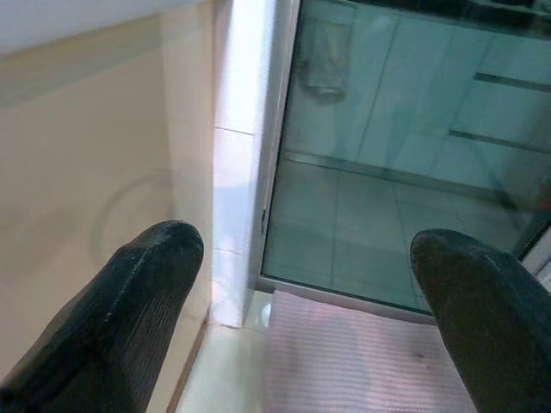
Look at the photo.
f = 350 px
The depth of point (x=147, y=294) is 6.9 cm.
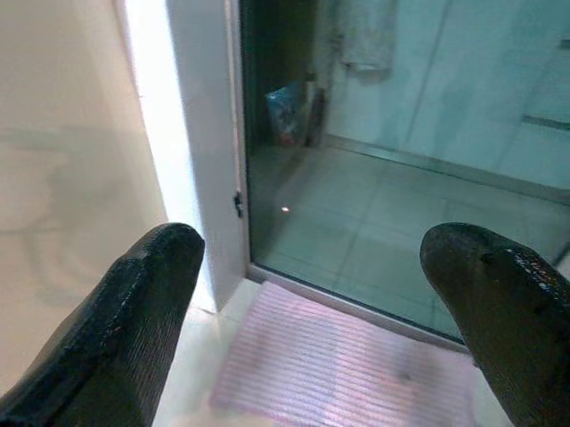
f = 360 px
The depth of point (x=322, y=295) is 92.9 cm.
